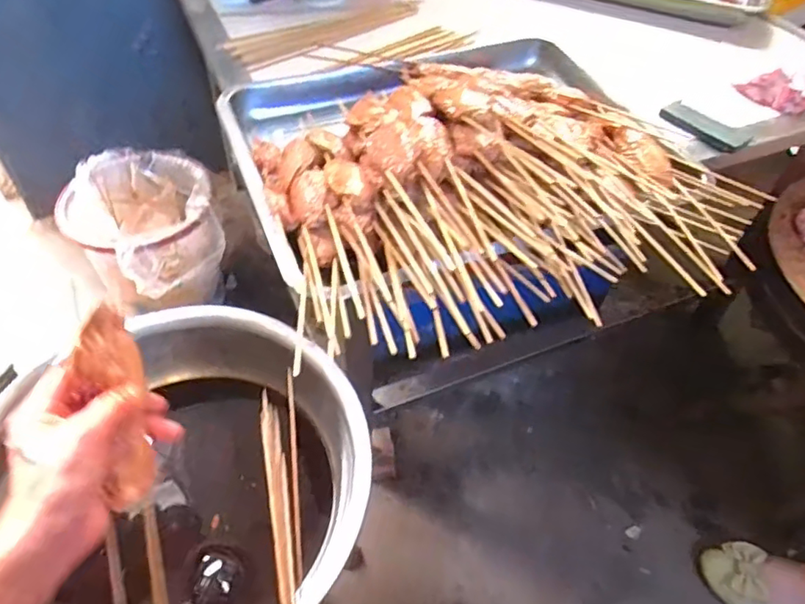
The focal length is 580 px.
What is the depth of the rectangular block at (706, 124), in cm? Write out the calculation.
Edges: (660, 110), (746, 146)
Real size: about 10.9 cm
Apparent size = sqrt((746 - 660)^2 + (146 - 110)^2) = 93 px
Distance from the camera = focal length * real size / apparent size = 580 * 10.9 / 93 = 68.0 cm
